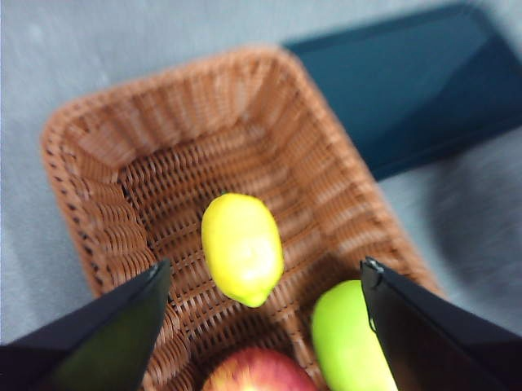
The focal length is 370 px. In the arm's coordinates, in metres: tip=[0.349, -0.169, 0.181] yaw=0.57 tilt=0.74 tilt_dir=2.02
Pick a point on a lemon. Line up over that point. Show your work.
Lemon: at (242, 248)
Going straight down, the gripper lands at: (248, 302)
Offset right in the picture ≈ -0.004 m
Offset up in the picture ≈ 0.032 m
Picture right, in the arm's axes = (cos(yaw), sin(yaw)) = (cos(0.57), sin(0.57)) = (0.842, 0.540)
Picture up, in the arm's axes = (-sin(yaw), cos(yaw)) = (-0.540, 0.842)
Move = offset right * picture right + offset up * picture up = -0.004 * (0.842, 0.540) + 0.032 * (-0.540, 0.842) = (-0.021, 0.025) m
Target = tip + move = (0.349, -0.169) + (-0.021, 0.025) = (0.328, -0.144) m
Length of the move = sqrt((-0.021)^2 + 0.025^2) = 0.033 m
Lined up before moving (within 0.02 m)? 0.033 >= 0.02, so no
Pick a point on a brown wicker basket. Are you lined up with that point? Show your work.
Brown wicker basket: at (188, 122)
Going straight down, the gripper lands at: (248, 302)
Offset right in the picture ≈ -0.050 m
Offset up in the picture ≈ 0.147 m
Picture right, in the arm's axes = (cos(yaw), sin(yaw)) = (cos(0.57), sin(0.57)) = (0.842, 0.540)
Picture up, in the arm's axes = (-sin(yaw), cos(yaw)) = (-0.540, 0.842)
Move = offset right * picture right + offset up * picture up = -0.050 * (0.842, 0.540) + 0.147 * (-0.540, 0.842) = (-0.121, 0.097) m
Target = tip + move = (0.349, -0.169) + (-0.121, 0.097) = (0.228, -0.072) m
Length of the move = sqrt((-0.121)^2 + 0.097^2) = 0.155 m
Lined up (within 0.02 m)? 0.155 >= 0.02, so no
